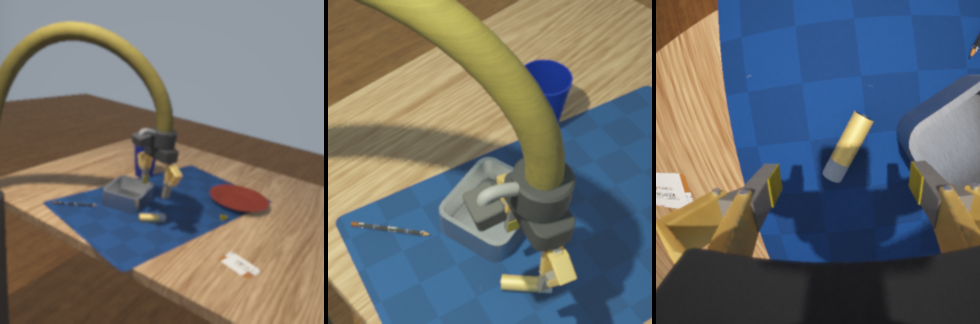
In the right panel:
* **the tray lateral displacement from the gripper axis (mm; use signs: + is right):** 140
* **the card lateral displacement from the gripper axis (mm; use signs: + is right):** -242
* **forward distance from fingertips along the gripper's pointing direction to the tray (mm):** 94
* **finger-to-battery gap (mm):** 76
